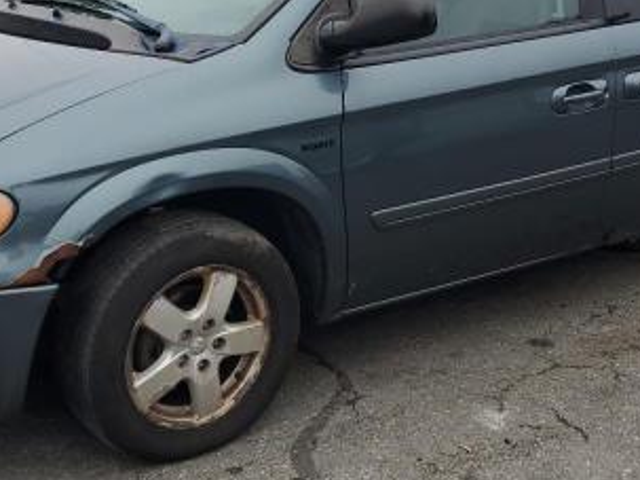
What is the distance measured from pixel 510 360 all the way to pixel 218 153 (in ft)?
4.79

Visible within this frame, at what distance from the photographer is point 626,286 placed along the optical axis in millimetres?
4617

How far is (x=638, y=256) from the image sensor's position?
4.97m

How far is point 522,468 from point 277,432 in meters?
0.73

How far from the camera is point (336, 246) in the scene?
329cm

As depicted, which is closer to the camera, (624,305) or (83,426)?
(83,426)

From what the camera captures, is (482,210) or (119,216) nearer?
(119,216)

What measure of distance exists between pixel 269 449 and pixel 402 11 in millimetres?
1317

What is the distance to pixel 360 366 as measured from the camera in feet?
12.5

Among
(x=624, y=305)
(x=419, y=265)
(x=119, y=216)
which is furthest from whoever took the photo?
(x=624, y=305)

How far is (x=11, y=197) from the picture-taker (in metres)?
2.71

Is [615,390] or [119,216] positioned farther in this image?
[615,390]

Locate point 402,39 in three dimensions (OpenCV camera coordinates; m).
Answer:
(0.23, -0.57, 3.09)

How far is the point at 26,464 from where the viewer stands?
3169 millimetres

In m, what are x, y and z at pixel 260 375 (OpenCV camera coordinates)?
(-0.17, 0.39, 3.23)

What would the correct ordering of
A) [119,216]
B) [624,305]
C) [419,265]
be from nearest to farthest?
[119,216]
[419,265]
[624,305]

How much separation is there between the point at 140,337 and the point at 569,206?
5.36ft

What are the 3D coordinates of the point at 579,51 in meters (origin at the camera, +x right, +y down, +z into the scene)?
(0.87, -0.63, 3.68)

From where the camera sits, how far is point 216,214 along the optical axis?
10.1 feet

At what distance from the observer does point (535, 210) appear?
3728mm

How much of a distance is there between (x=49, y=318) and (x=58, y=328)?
0.05 m

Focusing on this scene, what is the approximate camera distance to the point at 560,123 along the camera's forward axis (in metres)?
3.67

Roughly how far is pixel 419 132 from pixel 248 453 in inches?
42.5
